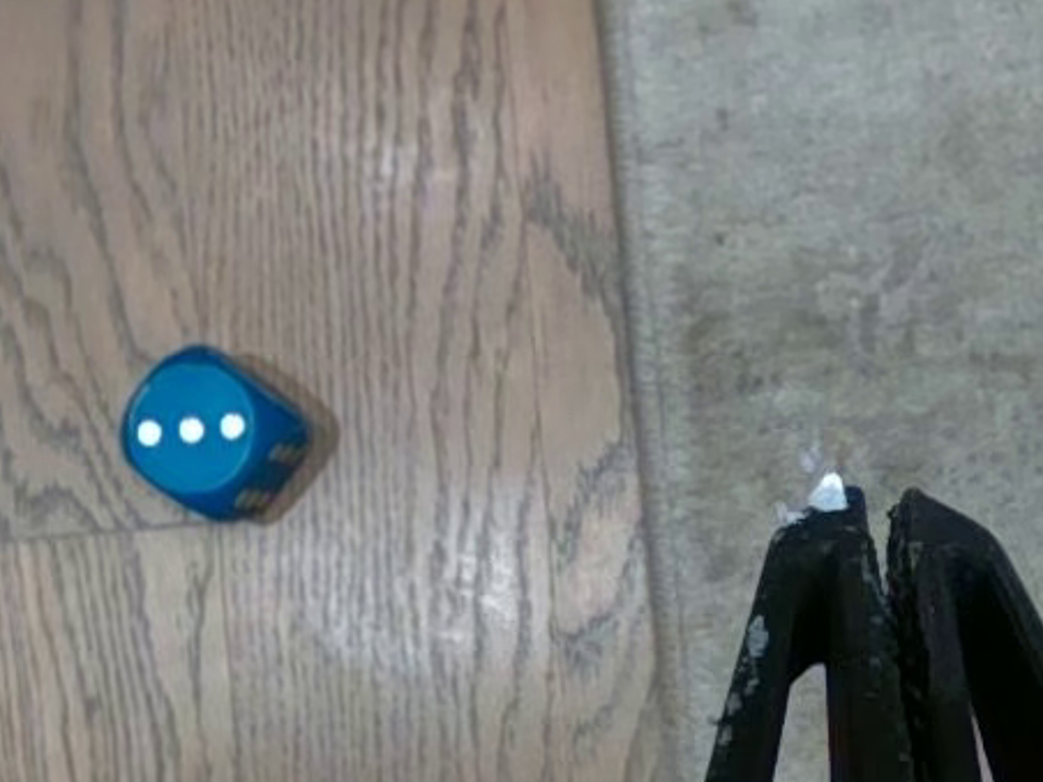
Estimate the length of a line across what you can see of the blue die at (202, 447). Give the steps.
True size: about 5.1 cm
Edge pixels: (167, 495), (254, 379)
Size in pixels = sqrt((254 - 167)^2 + (495 - 379)^2) = 145 px
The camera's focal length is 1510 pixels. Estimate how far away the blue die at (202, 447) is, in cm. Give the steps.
Distance from the camera = focal length * true size / size in pixels = 1510 * 5.1 / 145 = 53.1 cm
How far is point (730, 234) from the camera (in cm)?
56.2
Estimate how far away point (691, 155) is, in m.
0.562
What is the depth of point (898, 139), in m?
0.561
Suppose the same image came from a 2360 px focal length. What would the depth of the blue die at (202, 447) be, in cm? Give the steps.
Distance from the camera = focal length * true size / size in pixels = 2360 * 5.1 / 145 = 83.0 cm
